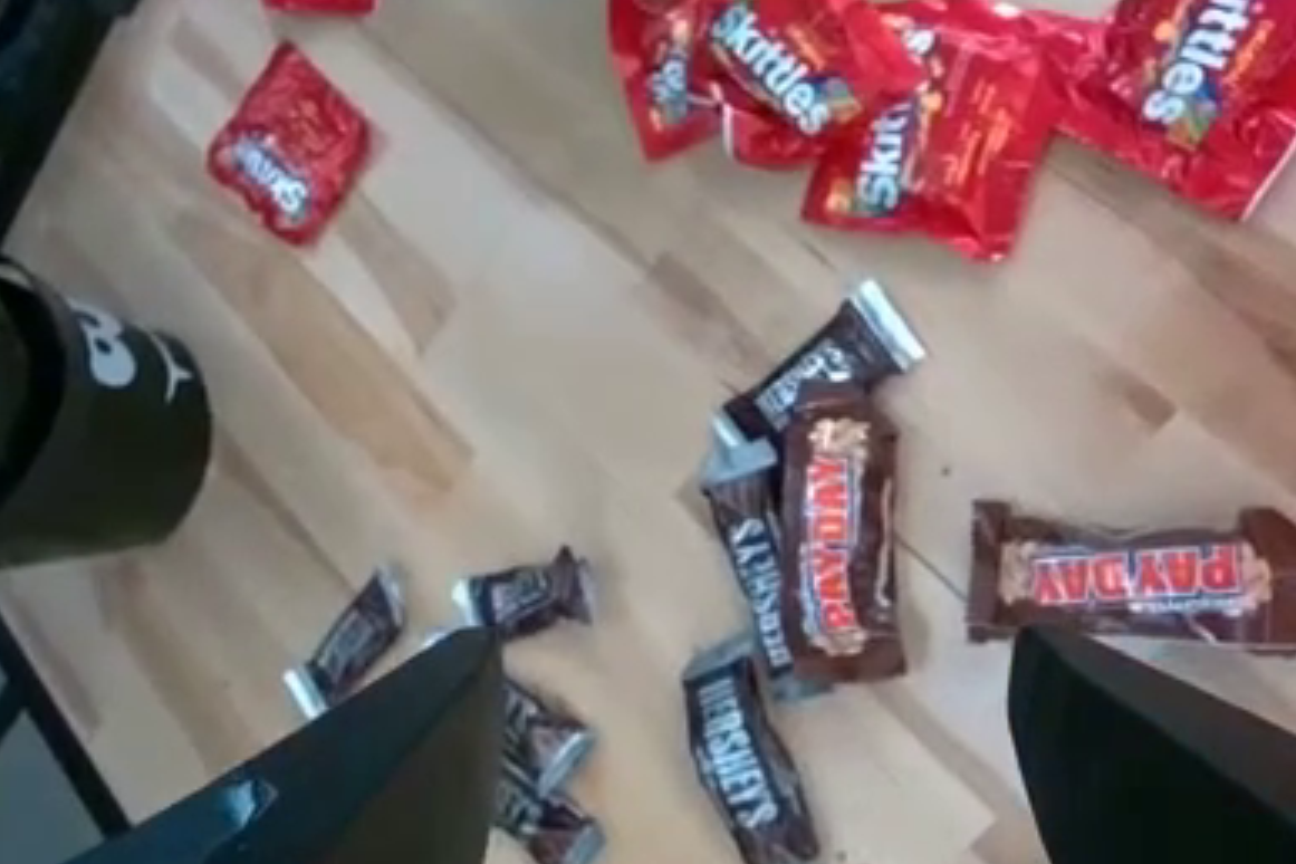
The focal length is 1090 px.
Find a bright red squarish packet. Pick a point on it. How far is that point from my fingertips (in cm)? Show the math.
Where the fingertips would meet: at (788, 682), depth ≈ 10.9 cm
Bright red squarish packet: at (289, 149), depth ≈ 49.0 cm
Ahead = object depth − fingertip depth = 49.0 − 10.9 = 38.1 cm
Right of the fingertips ≈ -18.9 cm
Down from the fingertips ≈ -17.6 cm
Distance = √(ahead² + right² + down²) = √(38.1² + (-18.9)² + (-17.6)²) = 46.0 cm
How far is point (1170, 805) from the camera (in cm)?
7.8
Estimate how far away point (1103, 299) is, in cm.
33.1
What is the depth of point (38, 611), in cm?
57.2
